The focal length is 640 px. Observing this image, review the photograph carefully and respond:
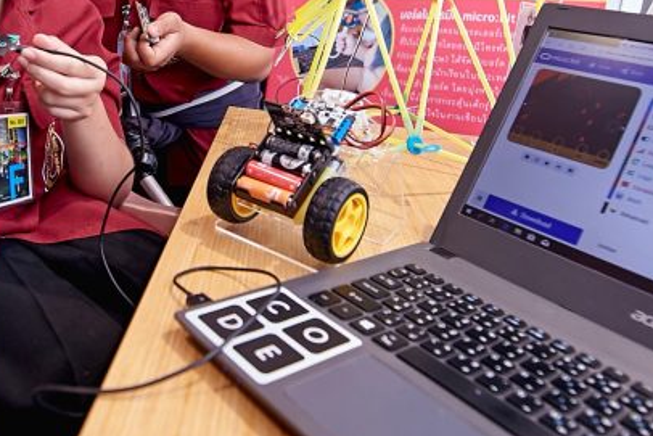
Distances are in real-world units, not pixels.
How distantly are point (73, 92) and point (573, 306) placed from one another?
0.57 metres

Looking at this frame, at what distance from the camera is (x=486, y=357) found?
0.51 metres

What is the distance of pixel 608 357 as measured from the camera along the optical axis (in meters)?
0.53

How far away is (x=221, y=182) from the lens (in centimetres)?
71

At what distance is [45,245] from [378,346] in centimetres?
48

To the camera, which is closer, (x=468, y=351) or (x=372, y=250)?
(x=468, y=351)

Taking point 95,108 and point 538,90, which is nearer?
point 538,90

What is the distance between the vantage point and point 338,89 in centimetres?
116

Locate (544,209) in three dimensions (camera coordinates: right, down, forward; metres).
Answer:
(0.19, -0.01, 0.63)

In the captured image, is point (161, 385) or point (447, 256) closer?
point (161, 385)

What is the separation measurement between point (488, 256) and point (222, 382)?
30cm

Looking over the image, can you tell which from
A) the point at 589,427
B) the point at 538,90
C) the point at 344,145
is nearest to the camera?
the point at 589,427

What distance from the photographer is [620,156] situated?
23.6 inches

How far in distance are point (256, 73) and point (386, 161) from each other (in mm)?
446

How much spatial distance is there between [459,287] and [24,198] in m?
0.55

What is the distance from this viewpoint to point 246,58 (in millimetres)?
1338

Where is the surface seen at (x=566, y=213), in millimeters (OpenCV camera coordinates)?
(208, -11, 618)

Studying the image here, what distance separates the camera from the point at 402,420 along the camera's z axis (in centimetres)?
44

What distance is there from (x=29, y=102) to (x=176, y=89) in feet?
1.91

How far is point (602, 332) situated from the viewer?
0.57 meters

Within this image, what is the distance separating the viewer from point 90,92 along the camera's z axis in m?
0.75

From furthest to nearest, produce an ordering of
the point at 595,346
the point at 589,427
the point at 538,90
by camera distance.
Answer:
the point at 538,90 → the point at 595,346 → the point at 589,427

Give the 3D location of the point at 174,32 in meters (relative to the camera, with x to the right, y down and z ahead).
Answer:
(-0.30, -0.36, 1.19)
